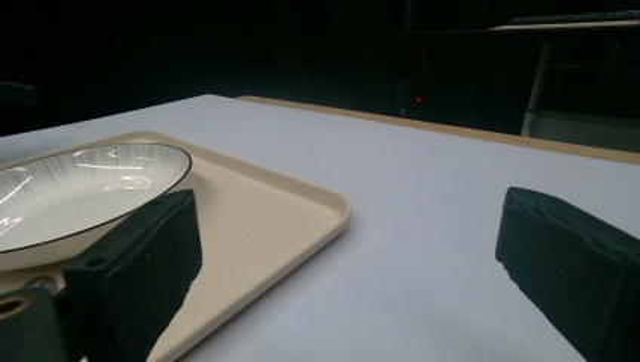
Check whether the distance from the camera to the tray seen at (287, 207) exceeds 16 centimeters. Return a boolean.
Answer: true
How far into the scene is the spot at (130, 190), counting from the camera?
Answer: 31 centimeters
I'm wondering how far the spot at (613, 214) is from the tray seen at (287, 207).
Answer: 24 centimeters
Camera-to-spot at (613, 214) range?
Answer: 23 centimeters
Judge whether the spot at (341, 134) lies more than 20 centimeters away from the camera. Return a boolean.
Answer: true
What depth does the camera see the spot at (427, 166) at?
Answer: 33 centimeters
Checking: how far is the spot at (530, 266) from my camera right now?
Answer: 8 centimeters
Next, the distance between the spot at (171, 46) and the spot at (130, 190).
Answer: 74 centimeters
